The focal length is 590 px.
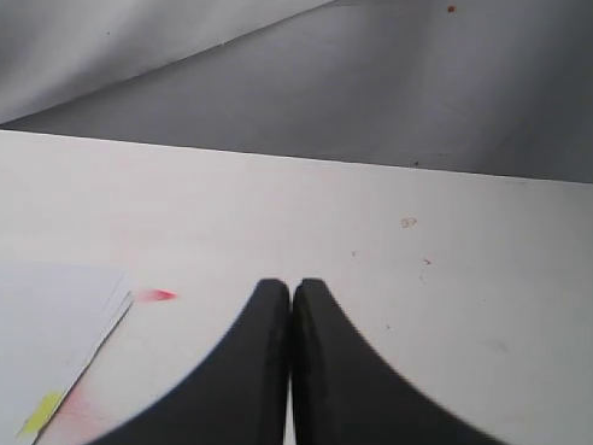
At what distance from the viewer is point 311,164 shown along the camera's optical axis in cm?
67.1

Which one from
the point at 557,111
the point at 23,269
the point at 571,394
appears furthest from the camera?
the point at 557,111

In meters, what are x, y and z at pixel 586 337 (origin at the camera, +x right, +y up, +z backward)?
(0.208, -0.082, -0.442)

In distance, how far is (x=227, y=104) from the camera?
3.060 feet

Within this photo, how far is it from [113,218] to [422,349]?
298mm

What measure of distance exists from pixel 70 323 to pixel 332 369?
375mm

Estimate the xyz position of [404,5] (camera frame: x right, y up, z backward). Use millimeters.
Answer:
(152, 307, -830)

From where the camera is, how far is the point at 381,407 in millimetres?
73

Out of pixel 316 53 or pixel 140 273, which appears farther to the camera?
pixel 316 53

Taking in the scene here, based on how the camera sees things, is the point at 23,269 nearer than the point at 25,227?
Yes

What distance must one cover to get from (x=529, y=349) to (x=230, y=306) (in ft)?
0.700

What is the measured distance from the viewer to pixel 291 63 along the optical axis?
34.98 inches

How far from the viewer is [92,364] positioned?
0.389 meters

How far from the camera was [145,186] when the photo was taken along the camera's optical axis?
23.80 inches

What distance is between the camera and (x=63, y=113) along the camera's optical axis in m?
0.981

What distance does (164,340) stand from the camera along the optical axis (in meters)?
0.412

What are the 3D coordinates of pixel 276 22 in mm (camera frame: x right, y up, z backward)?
(-29, 296, -862)

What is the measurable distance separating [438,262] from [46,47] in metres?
0.723

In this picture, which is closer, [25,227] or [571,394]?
[571,394]

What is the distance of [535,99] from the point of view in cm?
85.2

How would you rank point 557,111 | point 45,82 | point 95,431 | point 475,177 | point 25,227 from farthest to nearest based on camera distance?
point 45,82
point 557,111
point 475,177
point 25,227
point 95,431

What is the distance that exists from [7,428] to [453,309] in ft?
1.016

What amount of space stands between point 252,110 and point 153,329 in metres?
0.571
